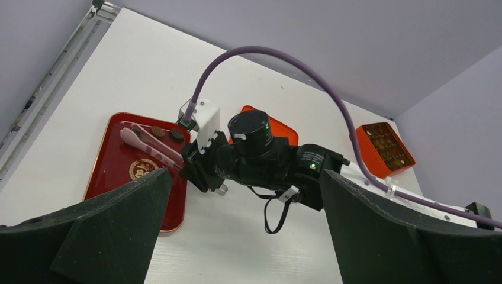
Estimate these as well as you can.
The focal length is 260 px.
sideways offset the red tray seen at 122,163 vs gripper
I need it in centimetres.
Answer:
25.3 cm left
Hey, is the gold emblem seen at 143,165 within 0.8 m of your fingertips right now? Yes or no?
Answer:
Yes
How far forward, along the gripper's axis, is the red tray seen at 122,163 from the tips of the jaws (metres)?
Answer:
0.201 m
